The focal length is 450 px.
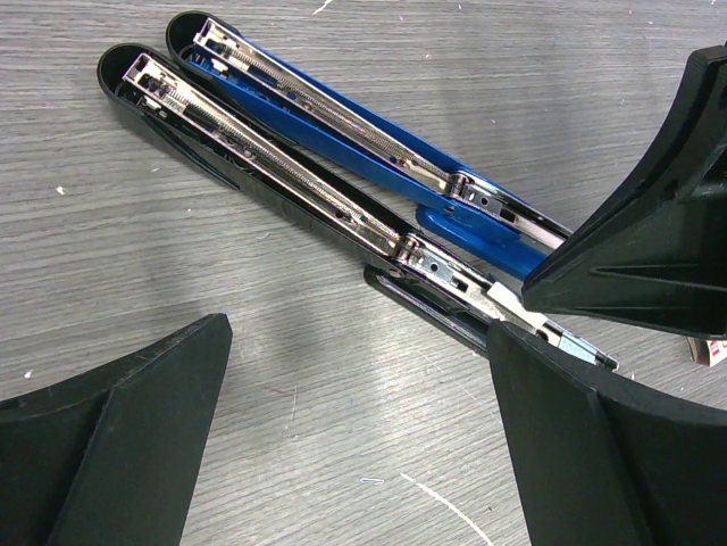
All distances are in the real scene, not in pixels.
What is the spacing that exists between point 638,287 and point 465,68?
15.6 cm

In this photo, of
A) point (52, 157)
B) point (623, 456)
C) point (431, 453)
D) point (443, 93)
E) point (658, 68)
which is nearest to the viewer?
point (623, 456)

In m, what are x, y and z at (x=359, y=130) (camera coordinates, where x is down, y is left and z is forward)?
(-0.067, 0.002, 0.205)

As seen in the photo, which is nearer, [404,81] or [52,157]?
[52,157]

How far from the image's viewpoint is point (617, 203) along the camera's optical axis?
0.19 metres

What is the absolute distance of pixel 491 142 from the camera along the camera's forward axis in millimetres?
262

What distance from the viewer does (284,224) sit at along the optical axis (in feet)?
0.69

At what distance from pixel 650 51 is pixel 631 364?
0.23 m

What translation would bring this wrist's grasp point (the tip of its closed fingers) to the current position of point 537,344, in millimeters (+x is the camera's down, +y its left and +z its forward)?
(1, -48, -33)

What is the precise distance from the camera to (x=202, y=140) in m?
0.18

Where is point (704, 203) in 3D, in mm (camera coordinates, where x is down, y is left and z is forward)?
(-26, -122, 158)

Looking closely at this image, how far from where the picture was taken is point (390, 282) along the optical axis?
22.0 centimetres

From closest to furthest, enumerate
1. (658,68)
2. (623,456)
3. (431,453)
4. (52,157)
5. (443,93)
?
(623,456)
(52,157)
(431,453)
(443,93)
(658,68)

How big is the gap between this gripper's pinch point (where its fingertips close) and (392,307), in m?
0.08

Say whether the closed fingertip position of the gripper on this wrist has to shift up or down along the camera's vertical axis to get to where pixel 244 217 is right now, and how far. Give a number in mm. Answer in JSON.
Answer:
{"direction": "up", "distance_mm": 43}

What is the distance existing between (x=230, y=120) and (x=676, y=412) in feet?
0.59

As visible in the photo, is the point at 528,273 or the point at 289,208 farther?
the point at 528,273

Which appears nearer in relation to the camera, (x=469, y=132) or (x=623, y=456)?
(x=623, y=456)

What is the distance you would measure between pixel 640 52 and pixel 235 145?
307 millimetres

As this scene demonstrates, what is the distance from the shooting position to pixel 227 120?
186 mm

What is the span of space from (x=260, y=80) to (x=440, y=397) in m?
0.18

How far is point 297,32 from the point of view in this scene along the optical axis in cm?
22.3

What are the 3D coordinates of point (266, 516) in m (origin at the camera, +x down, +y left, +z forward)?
(0.107, 0.043, 0.196)

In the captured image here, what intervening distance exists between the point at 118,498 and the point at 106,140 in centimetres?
15.6

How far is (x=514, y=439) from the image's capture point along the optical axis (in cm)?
12.4

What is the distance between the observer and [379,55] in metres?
0.24

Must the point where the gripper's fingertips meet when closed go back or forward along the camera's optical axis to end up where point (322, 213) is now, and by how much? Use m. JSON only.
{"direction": "forward", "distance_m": 0.051}
